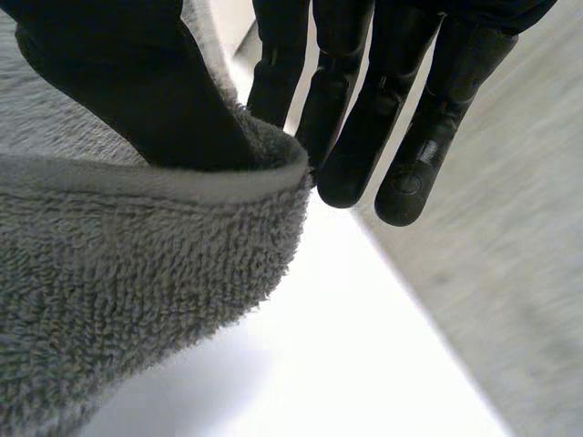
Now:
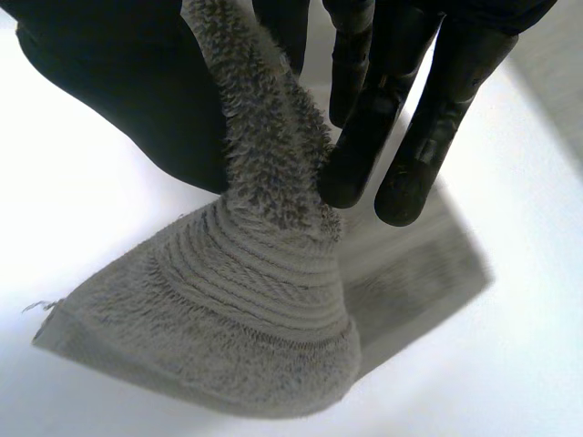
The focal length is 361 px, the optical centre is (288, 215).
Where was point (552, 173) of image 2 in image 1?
[425, 344]
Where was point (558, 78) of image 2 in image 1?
[418, 263]
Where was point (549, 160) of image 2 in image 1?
[421, 332]
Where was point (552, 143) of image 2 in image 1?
[422, 315]
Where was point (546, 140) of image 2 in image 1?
[417, 313]
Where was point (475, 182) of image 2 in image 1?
[361, 365]
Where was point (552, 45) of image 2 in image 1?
[409, 238]
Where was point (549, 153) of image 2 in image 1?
[421, 325]
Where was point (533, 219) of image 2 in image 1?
[414, 395]
